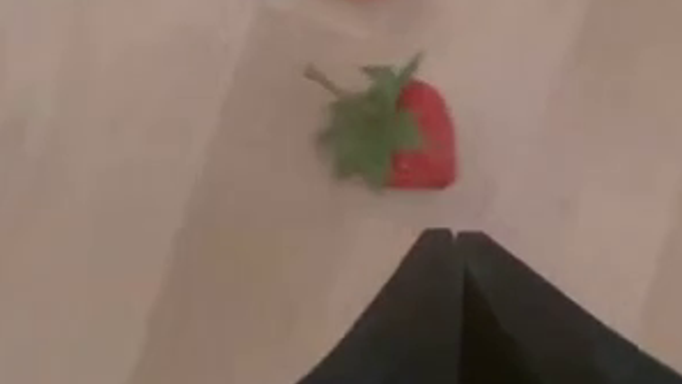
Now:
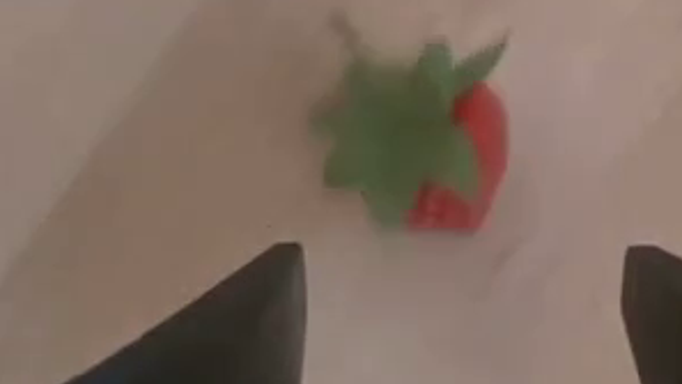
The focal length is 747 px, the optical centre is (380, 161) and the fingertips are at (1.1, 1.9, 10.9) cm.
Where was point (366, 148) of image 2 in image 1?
[354, 146]
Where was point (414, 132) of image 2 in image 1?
[380, 125]
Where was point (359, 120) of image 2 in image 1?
[346, 131]
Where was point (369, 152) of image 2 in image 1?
[357, 148]
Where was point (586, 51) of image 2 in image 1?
[493, 42]
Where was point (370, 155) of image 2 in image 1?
[358, 149]
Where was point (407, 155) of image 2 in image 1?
[379, 141]
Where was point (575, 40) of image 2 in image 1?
[482, 37]
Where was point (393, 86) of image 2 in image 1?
[361, 102]
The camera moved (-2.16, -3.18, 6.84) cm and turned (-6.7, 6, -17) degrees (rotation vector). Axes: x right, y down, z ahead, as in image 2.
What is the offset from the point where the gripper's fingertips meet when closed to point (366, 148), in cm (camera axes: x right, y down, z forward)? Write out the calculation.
In image 1: (354, 146)
Lens distortion: small
Corrected for the turn = (354, 146) rotated by (6.7, -6, 17) degrees = (294, 40)
Disparity in y = 40 - 148 = -108 px
Pixels from centre = 40 - 161 = -121 px
Depth = (focal length * move down - pixels from centre * move ahead) / disparity = (747 * (-3.18) - (-121) * 6.84) / (-108) = (-2375.46 - (-827.64)) / (-108) = -1547.82 / (-108) = 14.3 cm
Right of the camera = (x - centre x) * depth / focal length = (366 - 380) * 14.3 / 747 = -0.3 cm
Down from the camera = (y - centre y) * depth / focal length = (148 - 161) * 14.3 / 747 = -0.2 cm
Offset = (right, down, depth) - fingertips = (-0.3, -0.2, 14.3) - (1.1, 1.9, 10.9) = (-1.4, -2.1, 3.4) cm
Would closing now pinch that exact spot? no
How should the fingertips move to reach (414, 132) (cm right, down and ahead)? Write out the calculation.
In image 1: (380, 125)
Lens distortion: small
Corrected for the turn = (380, 125) rotated by (6.7, -6, 17) degrees = (326, 27)
Disparity in y = 27 - 132 = -105 px
Pixels from centre = 27 - 161 = -134 px
Depth = (focal length * move down - pixels from centre * move ahead) / disparity = (747 * (-3.18) - (-134) * 6.84) / (-105) = (-2375.46 - (-916.56)) / (-105) = -1458.9 / (-105) = 13.9 cm
Right of the camera = (x - centre x) * depth / focal length = (414 - 380) * 13.9 / 747 = 0.6 cm
Down from the camera = (y - centre y) * depth / focal length = (132 - 161) * 13.9 / 747 = -0.5 cm
Offset = (right, down, depth) - fingertips = (0.6, -0.5, 13.9) - (1.1, 1.9, 10.9) = (-0.5, -2.4, 3.0) cm
Would closing now pinch that exact spot? no
